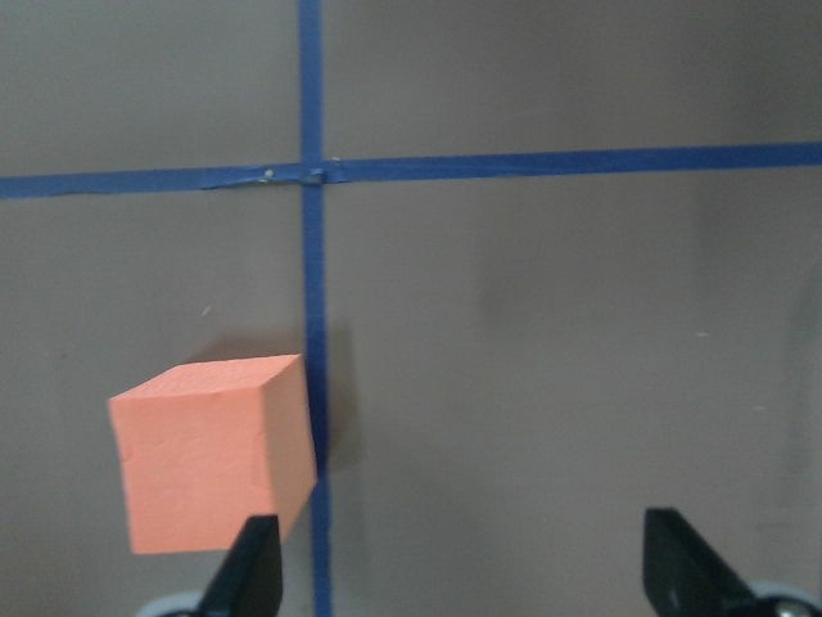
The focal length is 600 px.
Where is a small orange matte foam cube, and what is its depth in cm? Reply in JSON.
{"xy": [215, 442], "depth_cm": 22.1}
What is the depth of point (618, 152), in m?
0.258
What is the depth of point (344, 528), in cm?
28.5
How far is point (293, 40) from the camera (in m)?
0.259
